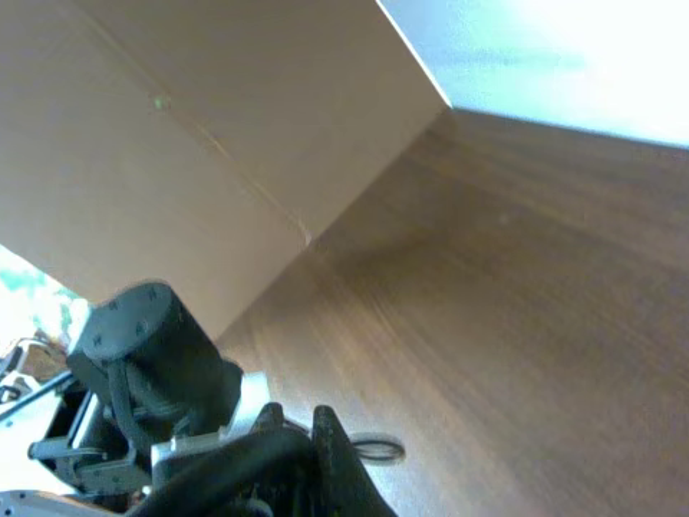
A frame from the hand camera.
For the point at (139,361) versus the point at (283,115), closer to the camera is the point at (139,361).
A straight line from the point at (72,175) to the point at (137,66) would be 230 mm long.
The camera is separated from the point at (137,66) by 785 mm.
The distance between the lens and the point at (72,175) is 809 mm.
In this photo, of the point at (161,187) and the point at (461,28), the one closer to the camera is the point at (461,28).
